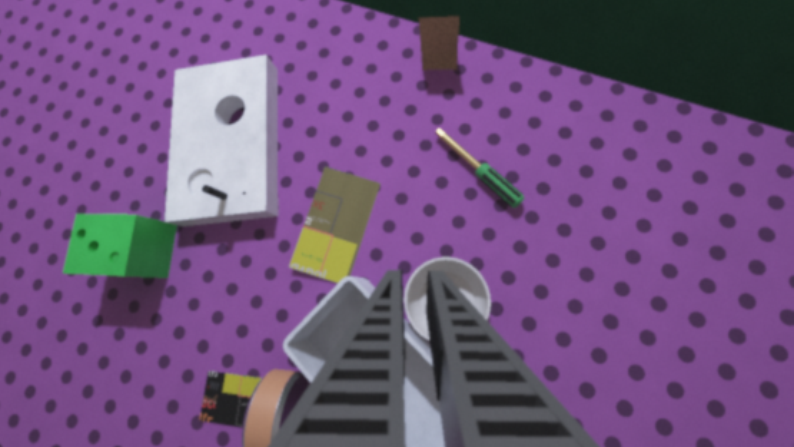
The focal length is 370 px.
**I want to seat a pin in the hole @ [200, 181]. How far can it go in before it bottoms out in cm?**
0.7

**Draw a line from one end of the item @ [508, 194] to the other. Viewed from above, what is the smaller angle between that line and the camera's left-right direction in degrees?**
46

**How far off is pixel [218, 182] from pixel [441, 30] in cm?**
32.3

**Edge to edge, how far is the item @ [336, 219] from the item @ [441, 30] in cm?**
16.1

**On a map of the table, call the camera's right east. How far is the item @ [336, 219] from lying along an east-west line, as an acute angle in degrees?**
73

